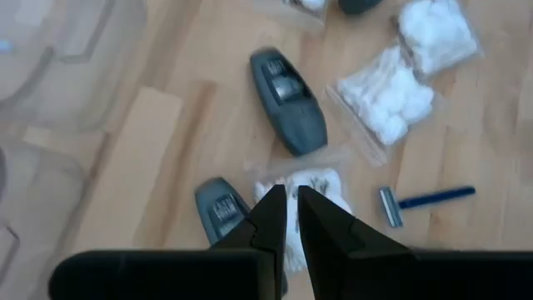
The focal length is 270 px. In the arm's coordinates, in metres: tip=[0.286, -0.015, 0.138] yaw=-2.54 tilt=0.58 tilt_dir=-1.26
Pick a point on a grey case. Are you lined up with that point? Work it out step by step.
Grey case: pixel (218, 208)
Where the gripper would land: (250, 204)
Gap right in the image ≈ -0.029 m
Gap up in the image ≈ -0.004 m
Image right, in the arm's axes = (cos(yaw), sin(yaw)) = (cos(-2.54), sin(-2.54)) = (-0.824, -0.566)
Image up, in the arm's axes = (-sin(yaw), cos(yaw)) = (0.566, -0.824)
Move = gap right · image right + gap up · image up = -0.029 · (-0.824, -0.566) + (-0.004) · (0.566, -0.824) = (0.022, 0.020) m
Goal = tip + move = (0.286, -0.015) + (0.022, 0.020) = (0.308, 0.005) m
Length of the move = √(0.022² + 0.020²) = 0.030 m
Lined up (within 0.02 m)? 0.030 ≥ 0.02, so no
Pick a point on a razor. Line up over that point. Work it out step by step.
Razor: pixel (425, 200)
Where the gripper would land: (250, 204)
Gap right in the image ≈ 0.183 m
Gap up in the image ≈ 0.003 m
Image right, in the arm's axes = (cos(yaw), sin(yaw)) = (cos(-2.54), sin(-2.54)) = (-0.824, -0.566)
Image up, in the arm's axes = (-sin(yaw), cos(yaw)) = (0.566, -0.824)
Move = gap right · image right + gap up · image up = 0.183 · (-0.824, -0.566) + 0.003 · (0.566, -0.824) = (-0.149, -0.106) m
Goal = tip + move = (0.286, -0.015) + (-0.149, -0.106) = (0.137, -0.121) m
Length of the move = √((-0.149)² + (-0.106)²) = 0.183 m
Lined up already (within 0.02 m)? 0.183 ≥ 0.02, so no
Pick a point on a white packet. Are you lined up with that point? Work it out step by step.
White packet: pixel (321, 182)
Where the gripper would land: (250, 204)
Gap right in the image ≈ 0.058 m
Gap up in the image ≈ 0.019 m
Image right, in the arm's axes = (cos(yaw), sin(yaw)) = (cos(-2.54), sin(-2.54)) = (-0.824, -0.566)
Image up, in the arm's axes = (-sin(yaw), cos(yaw)) = (0.566, -0.824)
Move = gap right · image right + gap up · image up = 0.058 · (-0.824, -0.566) + 0.019 · (0.566, -0.824) = (-0.037, -0.048) m
Goal = tip + move = (0.286, -0.015) + (-0.037, -0.048) = (0.249, -0.063) m
Length of the move = √((-0.037)² + (-0.048)²) = 0.061 m
Lined up (within 0.02 m)? 0.061 ≥ 0.02, so no
